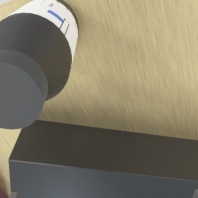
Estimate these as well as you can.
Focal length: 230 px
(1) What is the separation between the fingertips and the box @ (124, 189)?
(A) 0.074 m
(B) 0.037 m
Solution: (A)
